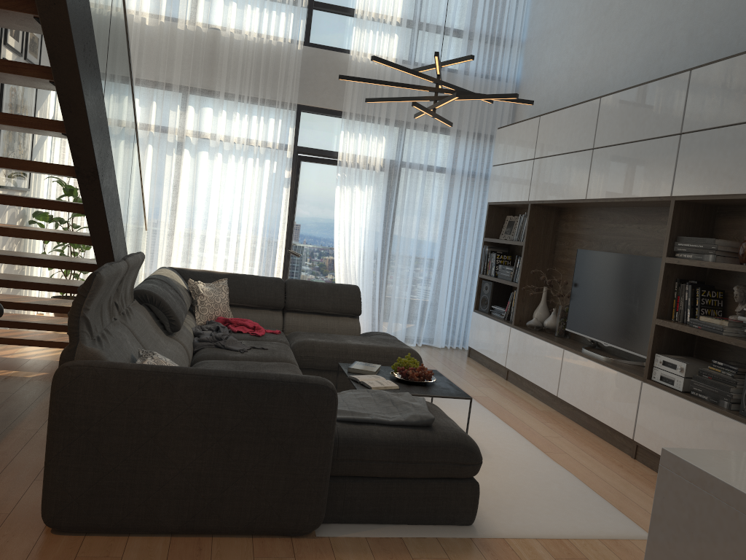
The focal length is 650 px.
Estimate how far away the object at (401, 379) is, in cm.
412.7
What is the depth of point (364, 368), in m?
4.21
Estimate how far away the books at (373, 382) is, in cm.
390.9
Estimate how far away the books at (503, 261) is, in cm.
669.2
